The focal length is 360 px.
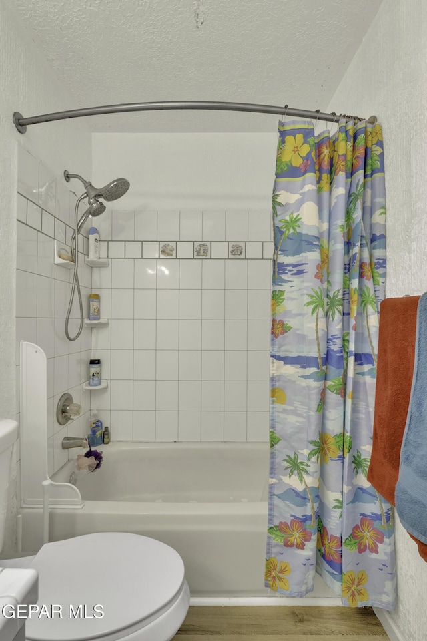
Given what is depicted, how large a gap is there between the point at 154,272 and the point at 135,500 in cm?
137

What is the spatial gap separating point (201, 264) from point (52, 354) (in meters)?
1.02

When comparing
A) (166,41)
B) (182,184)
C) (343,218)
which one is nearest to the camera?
(343,218)

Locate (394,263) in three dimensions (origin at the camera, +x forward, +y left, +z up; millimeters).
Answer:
(1235, -619, 195)

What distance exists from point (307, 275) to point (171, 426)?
145 centimetres

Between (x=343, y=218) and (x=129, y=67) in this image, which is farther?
(x=129, y=67)

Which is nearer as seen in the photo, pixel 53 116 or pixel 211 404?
pixel 53 116

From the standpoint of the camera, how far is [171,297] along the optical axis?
2.27 metres

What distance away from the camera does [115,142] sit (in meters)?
2.29

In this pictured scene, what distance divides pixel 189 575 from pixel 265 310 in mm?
1427

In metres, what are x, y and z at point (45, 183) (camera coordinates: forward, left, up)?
(1.65, 0.77, 0.62)

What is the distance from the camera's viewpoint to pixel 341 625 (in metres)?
1.33

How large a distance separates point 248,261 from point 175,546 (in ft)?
5.12

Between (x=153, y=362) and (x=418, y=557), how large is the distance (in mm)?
1604

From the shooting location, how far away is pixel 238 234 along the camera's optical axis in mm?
2270

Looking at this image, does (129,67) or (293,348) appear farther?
(129,67)

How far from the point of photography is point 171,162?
89.9 inches

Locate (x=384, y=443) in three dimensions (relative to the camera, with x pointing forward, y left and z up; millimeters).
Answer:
(1031, -488, -349)

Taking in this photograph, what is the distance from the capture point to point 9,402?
139 cm

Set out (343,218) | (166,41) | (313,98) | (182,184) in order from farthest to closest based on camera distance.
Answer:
(182,184), (313,98), (166,41), (343,218)

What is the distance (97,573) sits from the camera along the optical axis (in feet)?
3.33

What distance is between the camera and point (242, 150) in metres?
2.28

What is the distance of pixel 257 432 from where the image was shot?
7.38 ft
